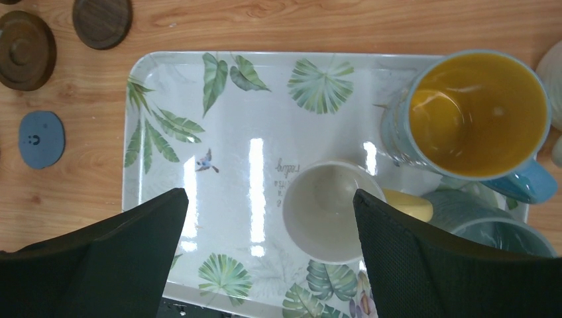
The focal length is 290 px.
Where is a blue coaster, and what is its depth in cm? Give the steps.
Location: (41, 138)
Endpoints: (41, 111), (41, 168)
Apparent size = 168 - 111 = 57 px
True size ≈ 8.3 cm
Depth = focal length * true size / apparent size = 290 * 8.3 / 57 = 42.2 cm
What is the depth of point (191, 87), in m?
0.35
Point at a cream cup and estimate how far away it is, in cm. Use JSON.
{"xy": [325, 212], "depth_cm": 25.2}
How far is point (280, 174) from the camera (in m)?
0.33
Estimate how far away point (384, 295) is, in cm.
10.5
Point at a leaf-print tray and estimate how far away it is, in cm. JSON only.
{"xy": [199, 86], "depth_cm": 34.8}
